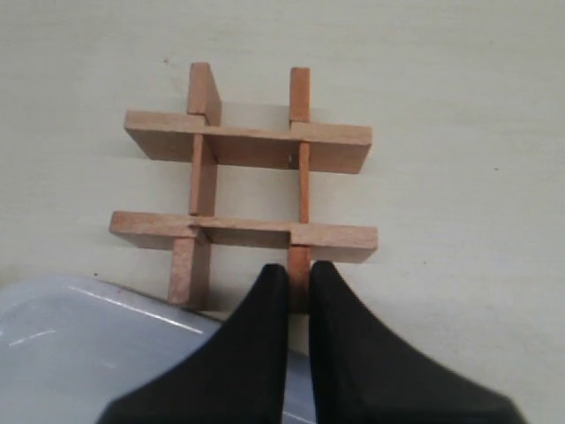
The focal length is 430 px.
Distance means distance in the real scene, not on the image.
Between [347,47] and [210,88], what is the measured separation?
2.69 inches

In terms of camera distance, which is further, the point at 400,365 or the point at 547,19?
the point at 547,19

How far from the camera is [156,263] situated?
0.481 feet

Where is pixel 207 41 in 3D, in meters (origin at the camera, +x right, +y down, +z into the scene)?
(-0.030, -0.062, 0.177)

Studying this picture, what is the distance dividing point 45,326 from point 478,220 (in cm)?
14.7

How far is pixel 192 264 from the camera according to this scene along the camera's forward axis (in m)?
0.116

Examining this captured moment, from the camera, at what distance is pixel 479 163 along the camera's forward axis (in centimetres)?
15.9

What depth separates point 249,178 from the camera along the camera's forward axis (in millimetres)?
153

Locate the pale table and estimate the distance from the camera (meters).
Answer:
(459,106), 0.167 meters

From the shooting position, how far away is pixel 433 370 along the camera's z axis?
0.216 ft

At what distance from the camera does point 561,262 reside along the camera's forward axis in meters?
0.148

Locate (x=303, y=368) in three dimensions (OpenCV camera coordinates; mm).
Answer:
(6, 51, 129)

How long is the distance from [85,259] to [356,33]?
13.4 centimetres

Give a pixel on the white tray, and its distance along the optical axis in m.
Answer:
(80,336), 0.137 m

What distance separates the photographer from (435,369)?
66mm

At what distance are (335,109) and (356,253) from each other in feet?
0.219

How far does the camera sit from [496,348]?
139mm

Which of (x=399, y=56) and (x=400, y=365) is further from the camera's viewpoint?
(x=399, y=56)

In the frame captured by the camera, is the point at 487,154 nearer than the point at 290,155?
No
